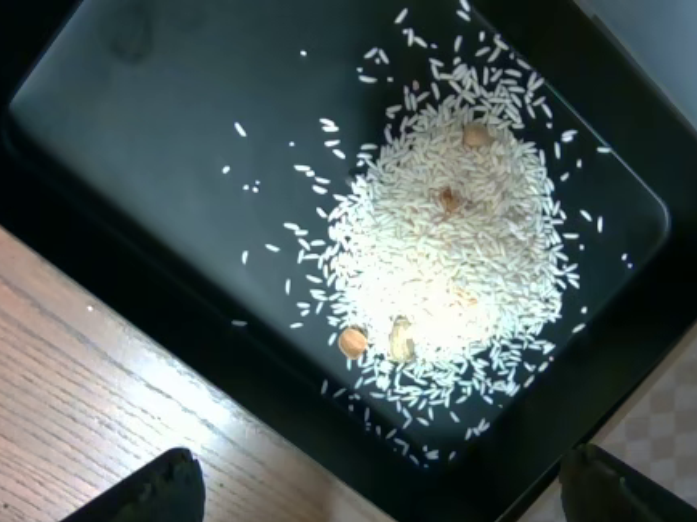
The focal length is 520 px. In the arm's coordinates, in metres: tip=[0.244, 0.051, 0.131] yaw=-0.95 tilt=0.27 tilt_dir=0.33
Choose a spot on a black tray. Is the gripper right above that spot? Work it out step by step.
Black tray: pixel (18, 143)
Where the gripper would land: (351, 304)
Offset right in the image: about -0.137 m
Offset up in the image: about 0.068 m
Image right, in the arm's axes = (cos(yaw), sin(yaw)) = (cos(-0.95), sin(-0.95)) = (0.582, -0.813)
Image up, in the arm's axes = (-sin(yaw), cos(yaw)) = (0.813, 0.582)
Move = offset right * image right + offset up * image up = -0.137 * (0.582, -0.813) + 0.068 * (0.813, 0.582) = (-0.024, 0.151) m
Target = tip + move = (0.244, 0.051) + (-0.024, 0.151) = (0.220, 0.202) m
Distance to move = sqrt((-0.024)^2 + 0.151^2) = 0.153 m
Lined up (within 0.02 m)? 0.153 >= 0.02, so no
